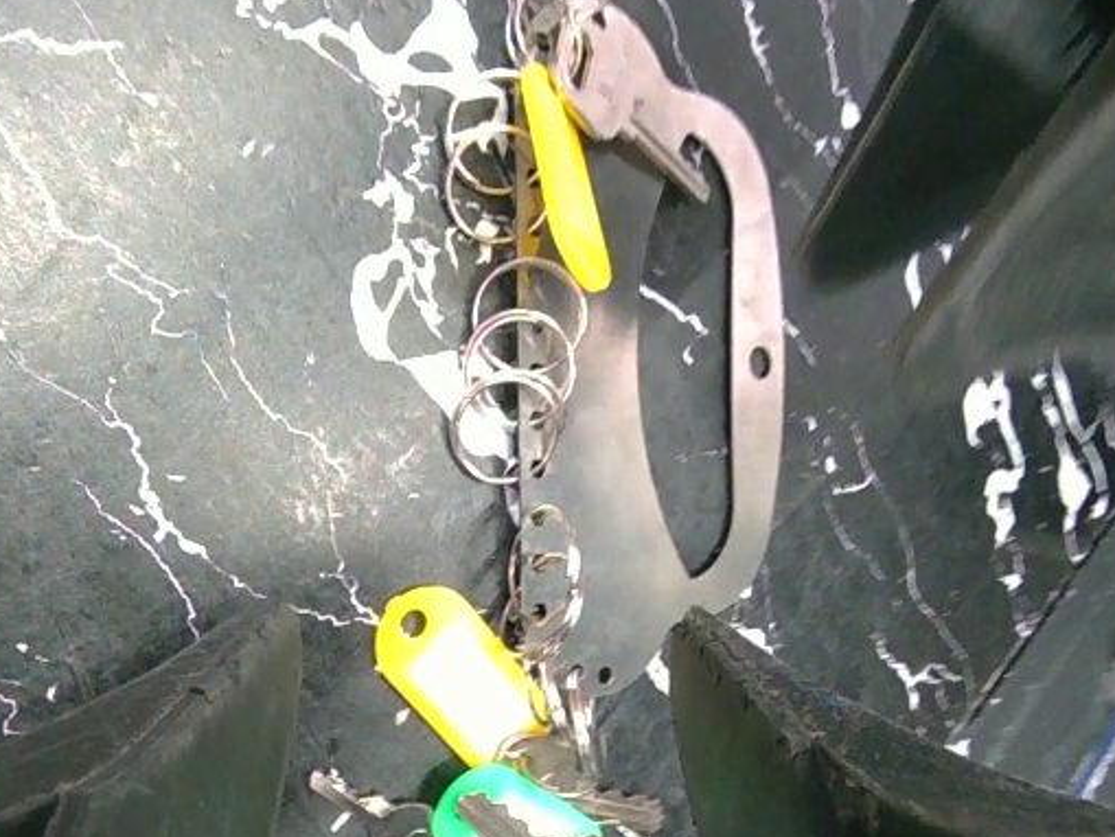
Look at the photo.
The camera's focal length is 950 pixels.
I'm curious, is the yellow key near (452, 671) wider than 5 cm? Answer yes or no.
no
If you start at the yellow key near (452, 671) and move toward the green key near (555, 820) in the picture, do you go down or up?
down
